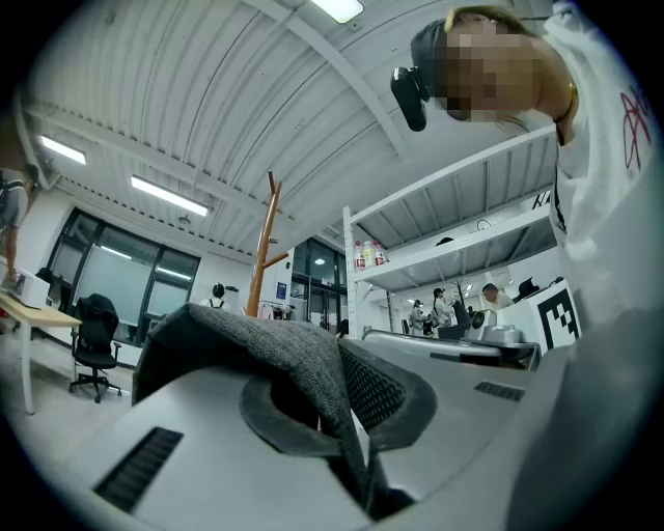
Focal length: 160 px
The point at (374,134) and the point at (333,220): which is further from the camera?
(A) the point at (374,134)
(B) the point at (333,220)
(B) the point at (333,220)
What depth would a depth sensor at the camera report for the point at (432,166)?
(A) 1.62 m
(B) 3.14 m
(C) 6.09 m
(D) 11.83 m
(A) 1.62 m
How far away does the point at (267,183) sit from the point where this was shot?
(A) 4.15 m
(B) 1.91 m
(B) 1.91 m
Does the point at (287,159) lie farther from the camera than the point at (370,128)?
(A) No
(B) Yes
(B) Yes
i need the depth for the point at (354,172)
(A) 3.03 m
(B) 5.01 m
(C) 1.83 m
(C) 1.83 m
